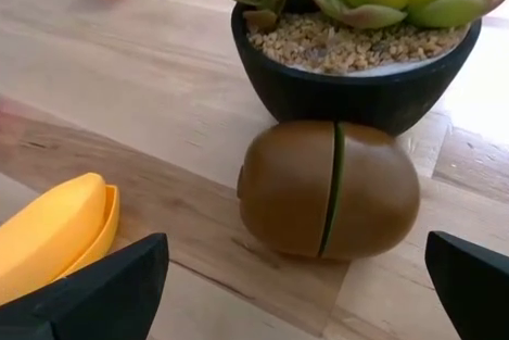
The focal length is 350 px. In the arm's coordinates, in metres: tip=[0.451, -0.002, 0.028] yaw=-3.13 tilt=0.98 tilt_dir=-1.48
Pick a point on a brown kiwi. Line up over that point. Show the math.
Brown kiwi: pixel (332, 203)
Spot straight below the gripper: (307, 287)
Gap right in the picture ≈ 0.010 m
Gap up in the picture ≈ 0.014 m
Picture right, in the arm's axes = (cos(yaw), sin(yaw)) = (cos(-3.13), sin(-3.13)) = (-1.000, -0.012)
Picture up, in the arm's axes = (-sin(yaw), cos(yaw)) = (0.012, -1.000)
Move = gap right × picture right + gap up × picture up = 0.010 × (-1.000, -0.012) + 0.014 × (0.012, -1.000) = (-0.010, -0.014) m
Target = tip + move = (0.451, -0.002) + (-0.010, -0.014) = (0.441, -0.016) m
Length of the move = √((-0.010)² + (-0.014)²) = 0.017 m
Lined up before moving (within 0.02 m)? 0.017 < 0.02, so yes
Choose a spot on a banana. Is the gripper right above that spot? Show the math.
Banana: pixel (17, 261)
Spot straight below the gripper: (307, 287)
Gap right in the picture ≈ -0.102 m
Gap up in the picture ≈ 0.002 m
Picture right, in the arm's axes = (cos(yaw), sin(yaw)) = (cos(-3.13), sin(-3.13)) = (-1.000, -0.012)
Picture up, in the arm's axes = (-sin(yaw), cos(yaw)) = (0.012, -1.000)
Move = gap right × picture right + gap up × picture up = -0.102 × (-1.000, -0.012) + 0.002 × (0.012, -1.000) = (0.102, -0.001) m
Target = tip + move = (0.451, -0.002) + (0.102, -0.001) = (0.553, -0.003) m
Length of the move = √(0.102² + (-0.001)²) = 0.102 m
Lined up (within 0.02 m)? 0.102 ≥ 0.02, so no
